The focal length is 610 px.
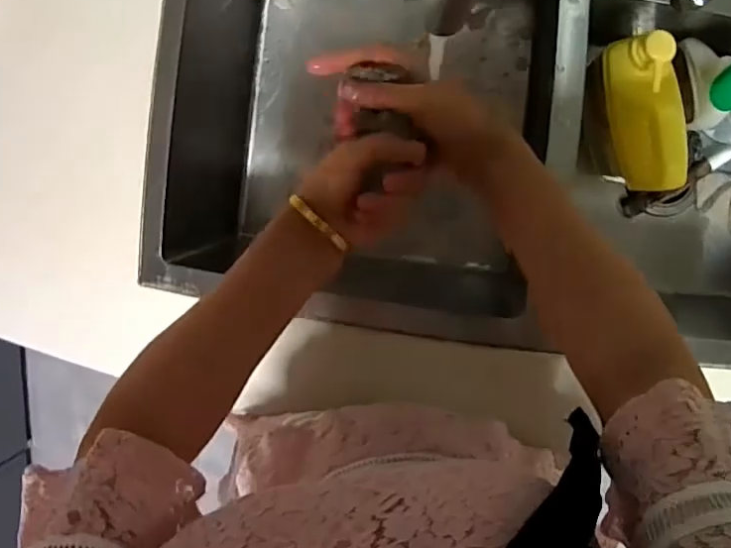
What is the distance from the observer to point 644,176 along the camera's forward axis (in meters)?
0.521

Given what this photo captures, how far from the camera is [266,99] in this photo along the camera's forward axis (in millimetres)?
783

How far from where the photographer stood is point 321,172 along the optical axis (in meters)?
0.417

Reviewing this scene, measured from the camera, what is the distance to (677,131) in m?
0.498

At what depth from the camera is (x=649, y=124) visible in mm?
502

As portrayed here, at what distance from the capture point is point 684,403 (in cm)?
28.2

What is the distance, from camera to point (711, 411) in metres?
0.287

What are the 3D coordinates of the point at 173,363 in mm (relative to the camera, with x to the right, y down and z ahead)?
(-123, 60, 380)

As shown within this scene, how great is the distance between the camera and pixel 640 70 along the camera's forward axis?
1.630ft

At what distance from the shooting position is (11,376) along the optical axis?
4.984 ft
